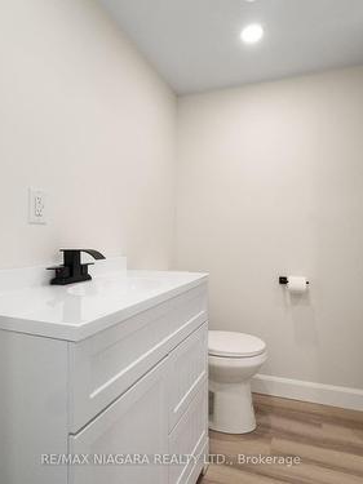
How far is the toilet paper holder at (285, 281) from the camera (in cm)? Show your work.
Edges: (278, 280), (307, 280)
Actual size: about 21.4 cm
Size in pixels = 307 - 278 = 29 px
Focal length: about 310 px
Depth = focal length * actual size / size in pixels = 310 * 21.4 / 29 = 228.8 cm
